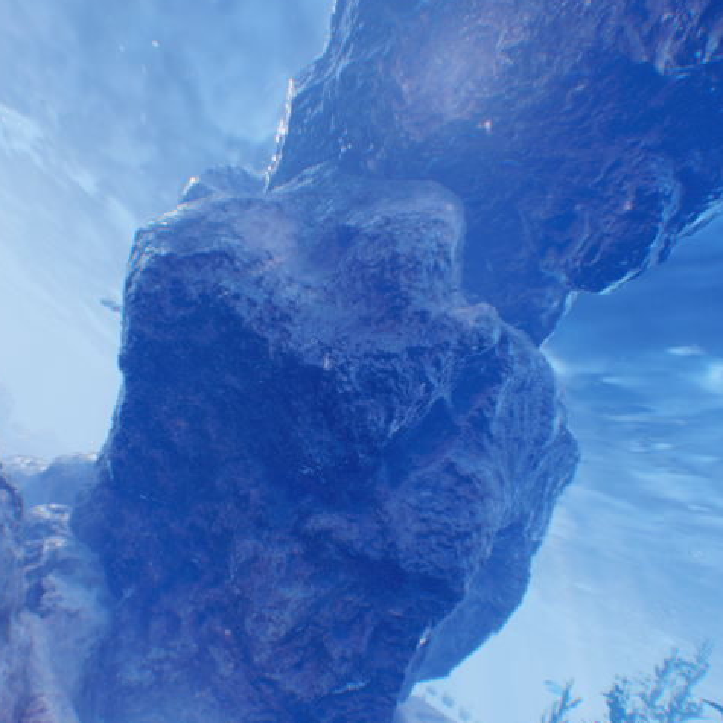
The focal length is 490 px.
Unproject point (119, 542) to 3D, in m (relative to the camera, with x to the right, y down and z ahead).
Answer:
(-3.81, 2.86, 7.15)

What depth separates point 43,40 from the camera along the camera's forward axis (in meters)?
14.7

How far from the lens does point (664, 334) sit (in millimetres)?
11658

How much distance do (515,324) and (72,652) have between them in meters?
8.70

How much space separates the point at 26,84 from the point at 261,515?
61.7 feet

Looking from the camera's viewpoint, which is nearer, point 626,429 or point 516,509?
point 516,509

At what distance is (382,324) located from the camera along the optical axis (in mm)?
7247

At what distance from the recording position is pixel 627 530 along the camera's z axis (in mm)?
20180

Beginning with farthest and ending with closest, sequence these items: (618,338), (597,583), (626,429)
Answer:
(597,583) > (626,429) > (618,338)

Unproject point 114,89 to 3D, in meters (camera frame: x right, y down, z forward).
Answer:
(-7.41, -8.06, 14.77)

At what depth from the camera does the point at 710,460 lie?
14.2m

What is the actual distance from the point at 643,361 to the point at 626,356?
0.37 metres

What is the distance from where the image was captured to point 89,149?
60.3 feet

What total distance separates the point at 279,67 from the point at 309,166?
12.7ft

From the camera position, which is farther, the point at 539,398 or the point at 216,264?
the point at 539,398

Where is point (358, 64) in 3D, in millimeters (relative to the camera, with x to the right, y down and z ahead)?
(-89, -4452, 7851)

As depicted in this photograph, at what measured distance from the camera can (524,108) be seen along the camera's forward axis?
7160 mm

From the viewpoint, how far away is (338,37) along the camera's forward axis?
831cm

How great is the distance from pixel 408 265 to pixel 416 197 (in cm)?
133

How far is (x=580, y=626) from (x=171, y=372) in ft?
134

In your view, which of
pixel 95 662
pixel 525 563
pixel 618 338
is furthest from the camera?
pixel 618 338

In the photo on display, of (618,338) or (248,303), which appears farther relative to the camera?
(618,338)

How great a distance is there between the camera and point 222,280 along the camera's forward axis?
274 inches
